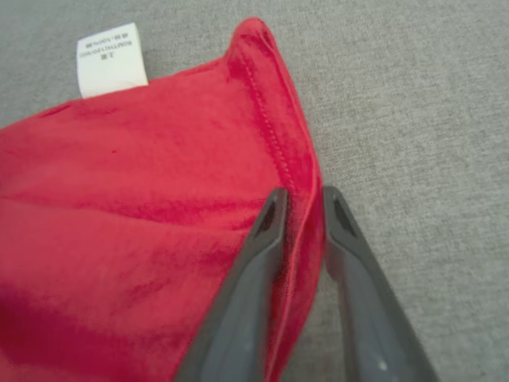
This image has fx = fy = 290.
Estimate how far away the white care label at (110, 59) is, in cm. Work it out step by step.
Actual span: about 2.8 cm
Opposite edges: (77, 67), (142, 53)
Span in pixels = sqrt((142 - 77)^2 + (67 - 53)^2) = 66 px
Depth = focal length * actual span / span in pixels = 290 * 2.8 / 66 = 12.3 cm
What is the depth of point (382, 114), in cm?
10.8
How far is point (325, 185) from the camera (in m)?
0.095
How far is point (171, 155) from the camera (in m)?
0.105
